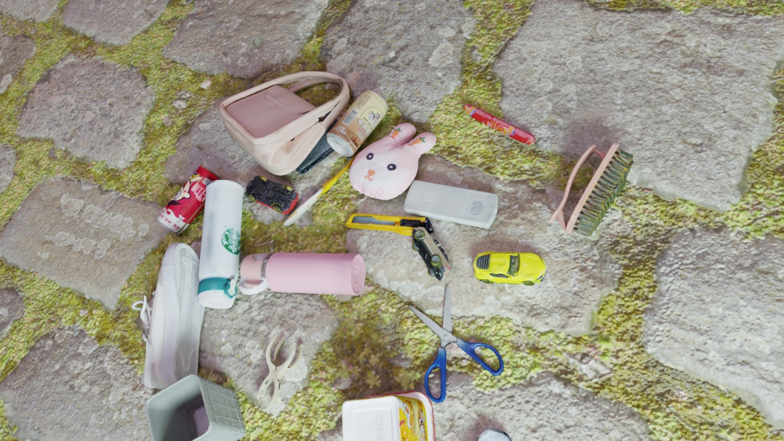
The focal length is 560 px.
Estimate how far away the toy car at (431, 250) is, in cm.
86.7
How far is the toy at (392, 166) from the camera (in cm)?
95.4
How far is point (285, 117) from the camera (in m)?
0.992
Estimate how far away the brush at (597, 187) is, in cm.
82.3
